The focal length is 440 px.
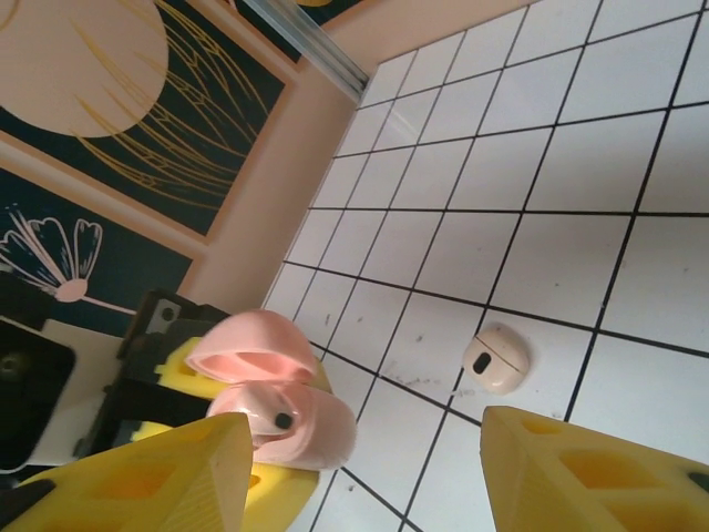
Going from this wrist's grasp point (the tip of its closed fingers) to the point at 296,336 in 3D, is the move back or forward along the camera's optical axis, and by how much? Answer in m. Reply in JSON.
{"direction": "forward", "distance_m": 0.033}

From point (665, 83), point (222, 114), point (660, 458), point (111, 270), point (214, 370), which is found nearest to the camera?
point (660, 458)

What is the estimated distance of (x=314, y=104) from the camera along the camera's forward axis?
81.8cm

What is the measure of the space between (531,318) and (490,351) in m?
0.048

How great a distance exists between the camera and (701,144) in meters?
0.331

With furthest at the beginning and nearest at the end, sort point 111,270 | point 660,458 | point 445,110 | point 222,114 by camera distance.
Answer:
point 222,114, point 111,270, point 445,110, point 660,458

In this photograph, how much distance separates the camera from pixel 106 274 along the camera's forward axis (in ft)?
2.129

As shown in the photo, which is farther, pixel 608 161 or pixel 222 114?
pixel 222 114

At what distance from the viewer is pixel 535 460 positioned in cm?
6.6

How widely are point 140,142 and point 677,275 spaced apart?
26.89 inches

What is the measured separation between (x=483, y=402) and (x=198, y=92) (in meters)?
0.628

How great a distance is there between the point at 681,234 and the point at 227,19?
709 mm

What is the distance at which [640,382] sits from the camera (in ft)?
0.961

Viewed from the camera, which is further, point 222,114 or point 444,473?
point 222,114

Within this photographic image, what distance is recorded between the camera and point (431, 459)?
38.0 centimetres

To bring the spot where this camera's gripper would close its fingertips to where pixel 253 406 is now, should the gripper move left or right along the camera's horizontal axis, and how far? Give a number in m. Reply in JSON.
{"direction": "left", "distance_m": 0.029}

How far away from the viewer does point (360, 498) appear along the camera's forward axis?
1.364 feet

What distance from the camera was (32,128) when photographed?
1.901 feet

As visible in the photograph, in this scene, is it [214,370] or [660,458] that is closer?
[660,458]

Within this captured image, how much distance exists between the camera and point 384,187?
610 millimetres

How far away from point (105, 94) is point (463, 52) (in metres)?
0.515

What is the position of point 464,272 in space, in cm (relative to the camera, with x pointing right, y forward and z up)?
(11.2, 44.4, -0.2)

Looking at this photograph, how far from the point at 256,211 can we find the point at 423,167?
334mm

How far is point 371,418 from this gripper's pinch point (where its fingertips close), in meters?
0.375

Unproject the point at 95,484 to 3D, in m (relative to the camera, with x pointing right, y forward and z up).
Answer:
(-0.039, 0.065, -0.032)

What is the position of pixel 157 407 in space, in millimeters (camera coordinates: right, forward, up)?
(-76, 169, -53)

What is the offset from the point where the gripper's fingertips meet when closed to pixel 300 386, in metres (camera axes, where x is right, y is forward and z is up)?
(-0.017, 0.033, 0.001)
